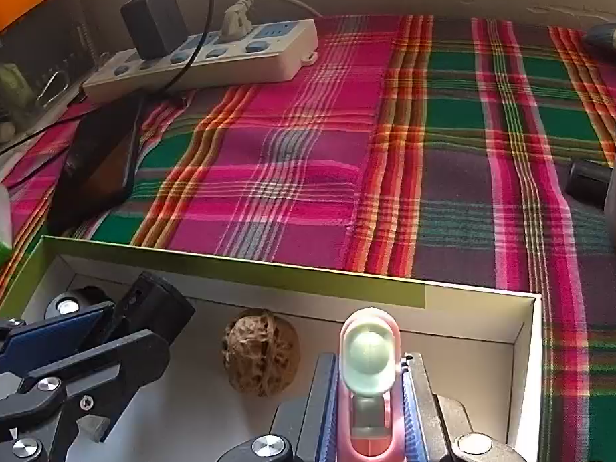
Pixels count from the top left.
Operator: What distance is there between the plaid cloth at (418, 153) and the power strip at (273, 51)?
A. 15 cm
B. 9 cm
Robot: A
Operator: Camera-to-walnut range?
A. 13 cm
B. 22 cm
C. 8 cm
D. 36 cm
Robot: A
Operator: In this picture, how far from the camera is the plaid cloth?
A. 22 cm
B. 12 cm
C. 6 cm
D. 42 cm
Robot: A
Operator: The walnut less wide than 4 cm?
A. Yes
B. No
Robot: A
